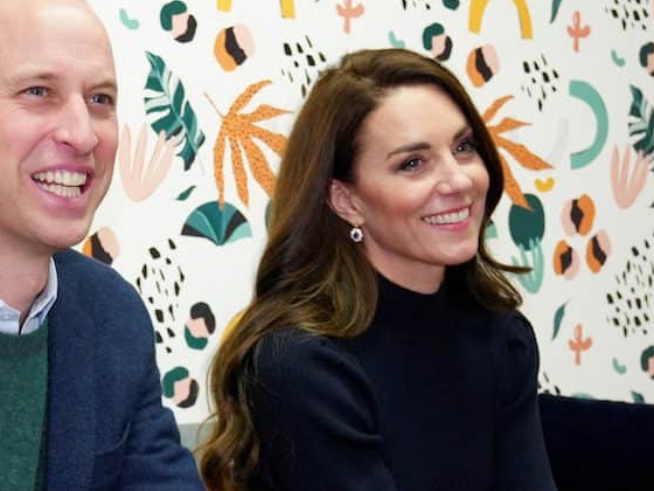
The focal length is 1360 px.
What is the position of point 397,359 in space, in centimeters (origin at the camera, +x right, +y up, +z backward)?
(11, -18, -217)

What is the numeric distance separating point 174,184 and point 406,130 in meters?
0.66

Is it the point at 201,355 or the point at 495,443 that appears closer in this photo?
the point at 495,443

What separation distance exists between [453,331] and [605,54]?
62.8 inches

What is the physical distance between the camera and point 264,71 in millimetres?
2867

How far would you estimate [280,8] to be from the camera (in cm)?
291

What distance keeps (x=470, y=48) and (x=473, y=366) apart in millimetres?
1251

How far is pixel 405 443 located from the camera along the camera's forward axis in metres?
2.13

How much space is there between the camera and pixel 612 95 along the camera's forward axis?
364 centimetres

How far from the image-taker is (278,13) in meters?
2.90

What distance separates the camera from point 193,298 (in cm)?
274

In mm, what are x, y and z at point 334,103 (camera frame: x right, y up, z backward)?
(12, 234, -2256)

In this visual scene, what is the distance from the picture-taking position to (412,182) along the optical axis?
2.21 meters

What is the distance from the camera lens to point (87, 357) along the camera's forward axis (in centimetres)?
156

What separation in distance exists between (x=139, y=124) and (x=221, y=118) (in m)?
0.20

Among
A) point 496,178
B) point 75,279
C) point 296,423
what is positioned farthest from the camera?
point 496,178

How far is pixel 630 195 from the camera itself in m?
3.67

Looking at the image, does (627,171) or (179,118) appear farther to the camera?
(627,171)

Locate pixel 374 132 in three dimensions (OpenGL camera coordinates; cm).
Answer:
(8, 18, -223)

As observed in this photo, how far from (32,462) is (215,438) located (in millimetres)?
652

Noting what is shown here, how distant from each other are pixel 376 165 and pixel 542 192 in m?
1.31

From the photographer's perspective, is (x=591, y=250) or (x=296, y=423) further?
(x=591, y=250)

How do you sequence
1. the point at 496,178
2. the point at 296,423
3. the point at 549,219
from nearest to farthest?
the point at 296,423, the point at 496,178, the point at 549,219
